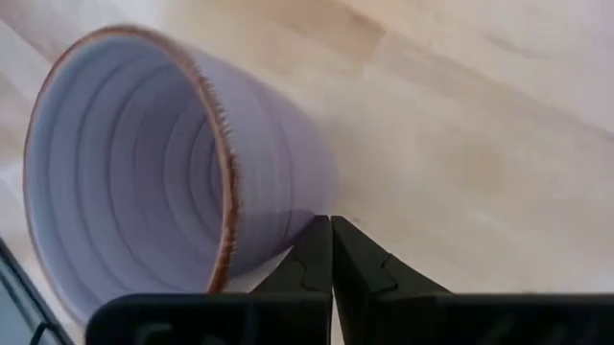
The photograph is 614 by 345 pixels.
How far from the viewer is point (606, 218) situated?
0.388 feet

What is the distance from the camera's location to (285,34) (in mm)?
177

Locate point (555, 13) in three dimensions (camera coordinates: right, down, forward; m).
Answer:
(0.101, -0.065, 0.124)

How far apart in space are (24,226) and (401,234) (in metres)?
0.364

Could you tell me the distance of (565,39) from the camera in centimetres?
12.3

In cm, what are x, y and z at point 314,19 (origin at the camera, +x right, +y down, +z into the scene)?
(0.5, -8.5, 16.9)

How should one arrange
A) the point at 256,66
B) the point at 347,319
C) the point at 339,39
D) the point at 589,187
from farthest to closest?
the point at 256,66 → the point at 339,39 → the point at 589,187 → the point at 347,319

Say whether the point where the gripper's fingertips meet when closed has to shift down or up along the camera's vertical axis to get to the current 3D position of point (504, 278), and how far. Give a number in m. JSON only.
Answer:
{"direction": "down", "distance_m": 0.026}

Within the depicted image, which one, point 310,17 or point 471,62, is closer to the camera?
point 471,62

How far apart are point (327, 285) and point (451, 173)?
104 millimetres

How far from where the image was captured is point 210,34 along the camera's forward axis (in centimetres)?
20.1

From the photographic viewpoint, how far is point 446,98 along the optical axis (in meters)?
0.142

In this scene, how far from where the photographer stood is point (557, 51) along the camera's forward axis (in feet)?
0.406

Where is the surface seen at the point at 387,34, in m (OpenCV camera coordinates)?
(0.040, -0.069, 0.153)

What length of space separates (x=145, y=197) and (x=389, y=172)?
11.4 centimetres

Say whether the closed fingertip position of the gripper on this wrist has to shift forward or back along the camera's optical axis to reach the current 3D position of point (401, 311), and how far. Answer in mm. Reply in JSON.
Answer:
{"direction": "back", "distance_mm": 59}

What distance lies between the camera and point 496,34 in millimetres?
133

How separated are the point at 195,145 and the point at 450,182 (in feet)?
0.392

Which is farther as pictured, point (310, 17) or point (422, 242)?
point (310, 17)

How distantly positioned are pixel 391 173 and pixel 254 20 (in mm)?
122

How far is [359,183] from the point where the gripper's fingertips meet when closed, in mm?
56

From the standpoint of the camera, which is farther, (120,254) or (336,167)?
(336,167)

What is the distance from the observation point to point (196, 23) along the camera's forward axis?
0.676 ft

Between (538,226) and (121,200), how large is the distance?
17.4cm

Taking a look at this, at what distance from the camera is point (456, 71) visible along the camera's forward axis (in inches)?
5.51

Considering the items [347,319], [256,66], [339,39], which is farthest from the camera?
[256,66]

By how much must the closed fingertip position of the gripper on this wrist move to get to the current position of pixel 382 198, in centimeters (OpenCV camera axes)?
(2.8, -0.6, 4.6)
